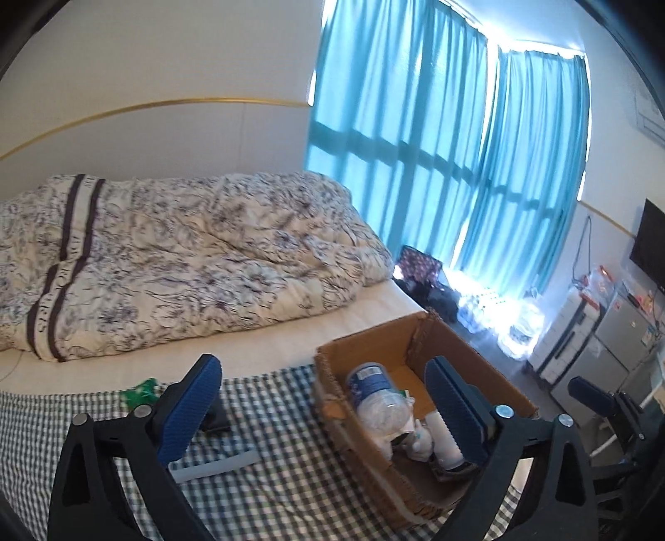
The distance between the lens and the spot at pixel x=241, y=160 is 105.0cm.
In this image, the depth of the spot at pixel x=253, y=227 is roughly 67.1cm.
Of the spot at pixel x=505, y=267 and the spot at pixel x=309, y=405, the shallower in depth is the spot at pixel x=309, y=405.
